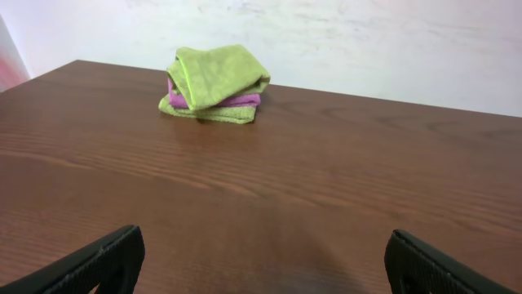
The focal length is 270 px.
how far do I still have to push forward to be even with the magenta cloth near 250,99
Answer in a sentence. The fingertips would come level with the magenta cloth near 250,99 after a forward move of 384 mm.
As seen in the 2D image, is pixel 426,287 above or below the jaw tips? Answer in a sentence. Pixel 426,287 appears below the jaw tips in the 2D image.
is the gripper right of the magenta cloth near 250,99 Yes.
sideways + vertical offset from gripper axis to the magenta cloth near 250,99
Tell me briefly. The gripper should go 22 mm left and 57 mm down.
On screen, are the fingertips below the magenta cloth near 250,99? Yes.
